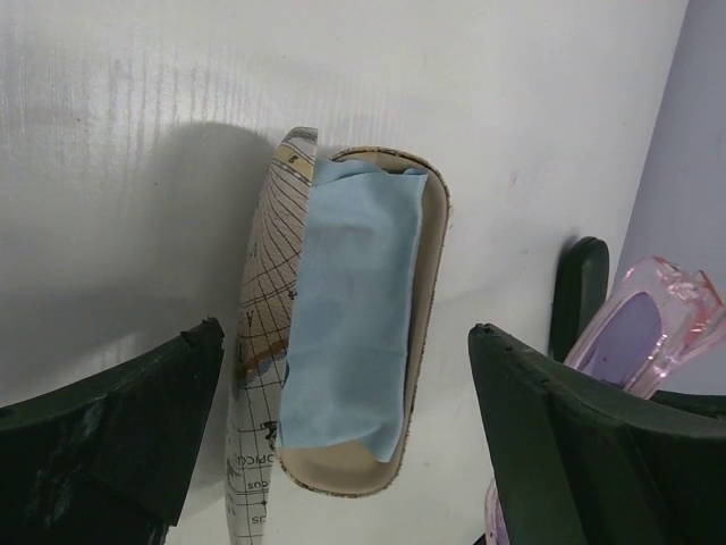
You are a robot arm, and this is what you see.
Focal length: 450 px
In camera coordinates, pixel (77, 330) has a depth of 5.5 in.
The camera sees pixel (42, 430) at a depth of 2.6 in.
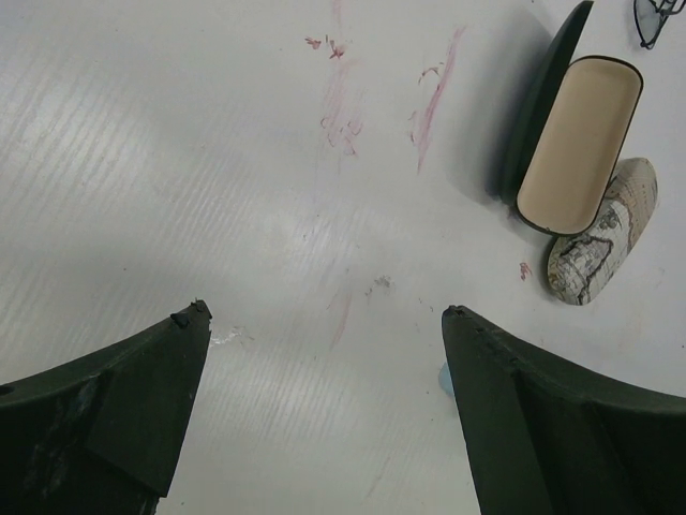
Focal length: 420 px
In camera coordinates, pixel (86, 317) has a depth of 7.8 in.
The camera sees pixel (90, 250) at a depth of 7.8 in.
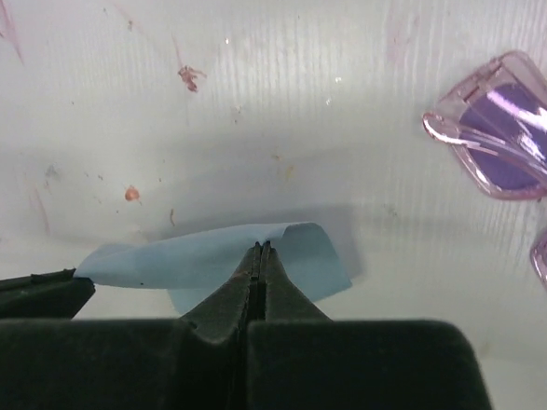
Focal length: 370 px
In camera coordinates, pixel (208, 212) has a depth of 9.3 in.
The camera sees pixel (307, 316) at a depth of 3.2 in.
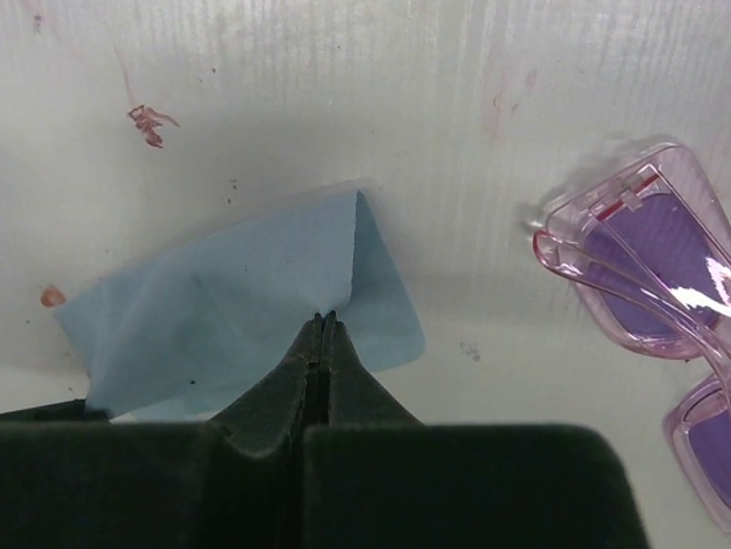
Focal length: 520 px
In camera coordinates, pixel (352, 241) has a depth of 6.7 in.
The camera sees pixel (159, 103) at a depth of 6.8 in.
